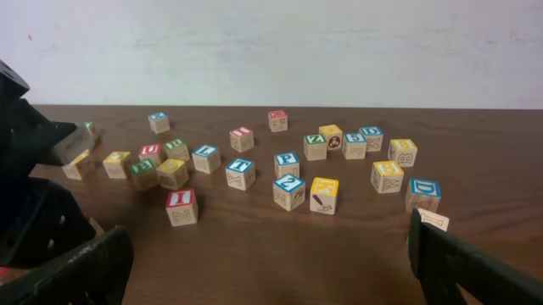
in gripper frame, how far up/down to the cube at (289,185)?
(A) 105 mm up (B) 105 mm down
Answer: B
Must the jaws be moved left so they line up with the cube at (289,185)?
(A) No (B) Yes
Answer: A
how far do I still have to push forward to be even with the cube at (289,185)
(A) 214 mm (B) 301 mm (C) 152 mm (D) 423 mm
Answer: A
